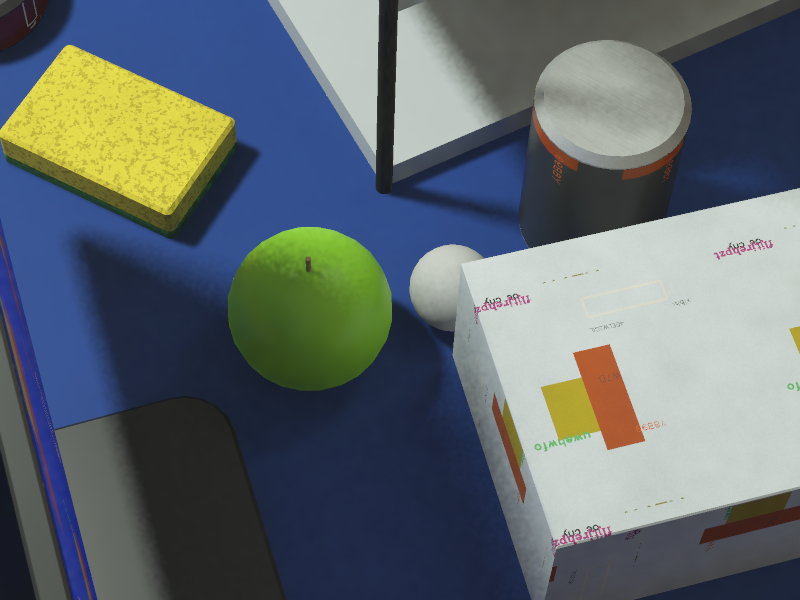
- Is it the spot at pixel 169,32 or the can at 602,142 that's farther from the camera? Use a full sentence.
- Between the spot at pixel 169,32 and the can at 602,142, the greater distance from the camera belongs to the spot at pixel 169,32.
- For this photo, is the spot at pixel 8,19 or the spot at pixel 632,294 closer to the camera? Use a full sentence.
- The spot at pixel 8,19 and the spot at pixel 632,294 differ in depth, and the closer of them is the spot at pixel 632,294.
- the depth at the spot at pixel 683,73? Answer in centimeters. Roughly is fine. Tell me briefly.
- The depth of the spot at pixel 683,73 is 106 centimetres.
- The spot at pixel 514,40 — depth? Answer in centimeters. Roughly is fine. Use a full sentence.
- From the lens, the spot at pixel 514,40 is about 105 centimetres away.
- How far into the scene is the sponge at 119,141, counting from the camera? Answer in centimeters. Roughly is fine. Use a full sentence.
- Along the camera's viewing axis, the sponge at 119,141 is 100 centimetres out.
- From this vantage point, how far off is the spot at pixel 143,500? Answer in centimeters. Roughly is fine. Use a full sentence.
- The photo places the spot at pixel 143,500 at a depth of 92 centimetres.
